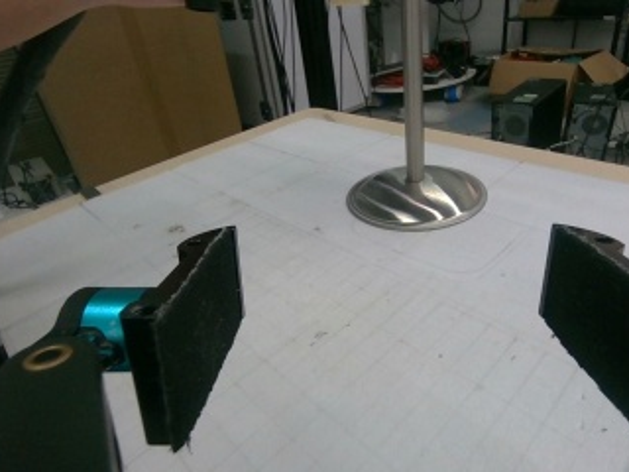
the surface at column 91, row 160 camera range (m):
1.83
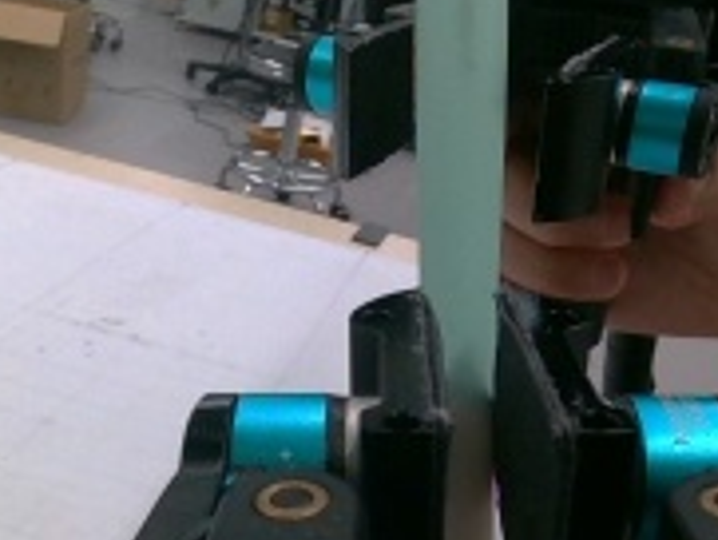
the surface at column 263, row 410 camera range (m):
0.08
